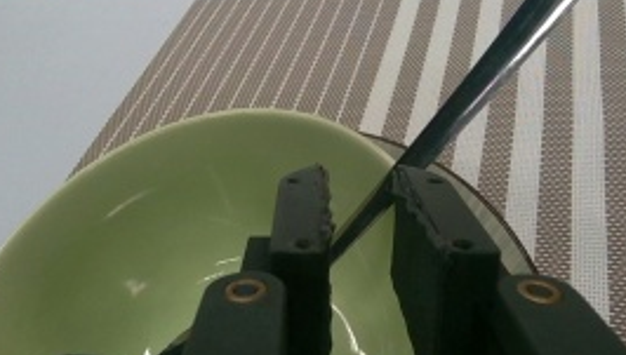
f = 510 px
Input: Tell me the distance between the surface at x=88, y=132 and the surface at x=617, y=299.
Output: 11 inches.
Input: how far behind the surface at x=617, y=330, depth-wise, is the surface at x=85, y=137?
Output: 5 inches.
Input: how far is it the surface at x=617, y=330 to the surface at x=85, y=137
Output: 11 inches.
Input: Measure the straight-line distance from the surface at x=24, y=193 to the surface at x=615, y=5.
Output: 13 inches.
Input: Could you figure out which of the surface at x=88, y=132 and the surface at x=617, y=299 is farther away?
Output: The surface at x=88, y=132.
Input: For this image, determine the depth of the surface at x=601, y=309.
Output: 6 inches.
